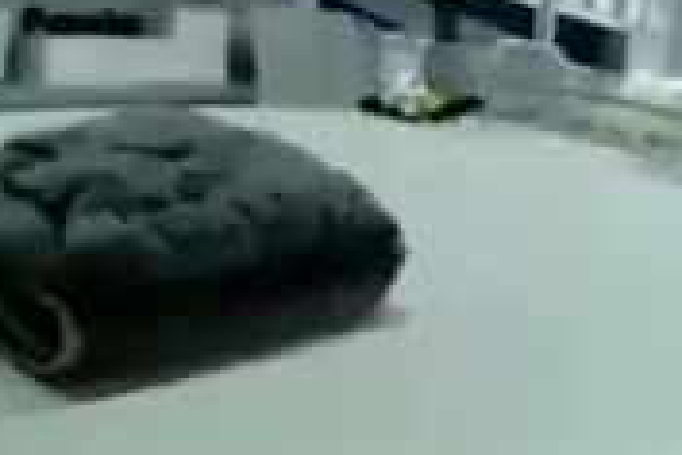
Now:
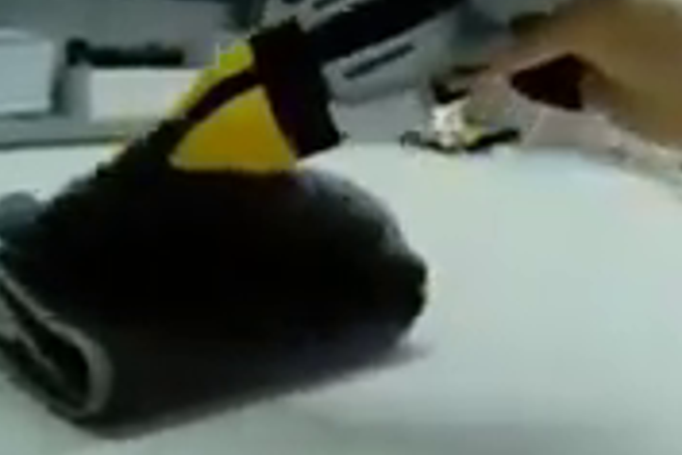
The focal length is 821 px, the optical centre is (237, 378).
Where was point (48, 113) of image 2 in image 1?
[2, 80]
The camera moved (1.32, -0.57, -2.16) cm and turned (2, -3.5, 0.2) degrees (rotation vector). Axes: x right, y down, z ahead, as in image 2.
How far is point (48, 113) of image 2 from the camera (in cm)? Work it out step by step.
Same point in image 1: (2, 80)
Lens distortion: too large to triangulate
Estimated depth ≈ 248.9 cm
